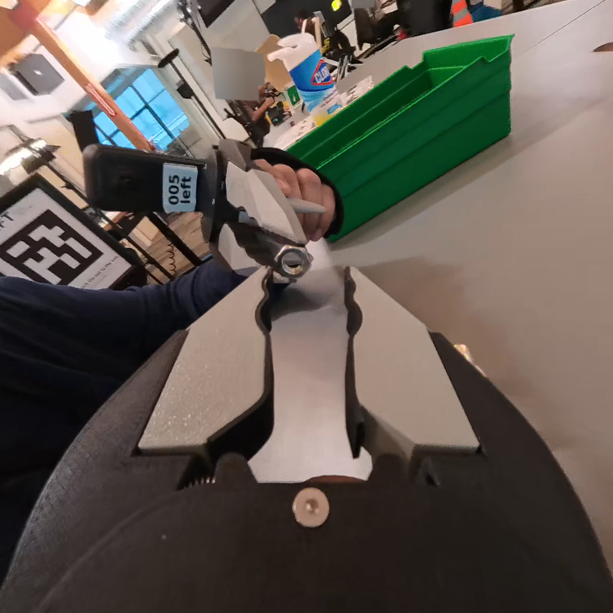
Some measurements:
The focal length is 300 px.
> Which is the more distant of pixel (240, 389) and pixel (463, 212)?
pixel (463, 212)
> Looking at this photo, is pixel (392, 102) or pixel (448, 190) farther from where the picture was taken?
pixel (392, 102)
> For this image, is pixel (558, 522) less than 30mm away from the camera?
no
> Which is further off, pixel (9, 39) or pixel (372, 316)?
pixel (9, 39)
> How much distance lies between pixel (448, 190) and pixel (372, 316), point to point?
around 339mm
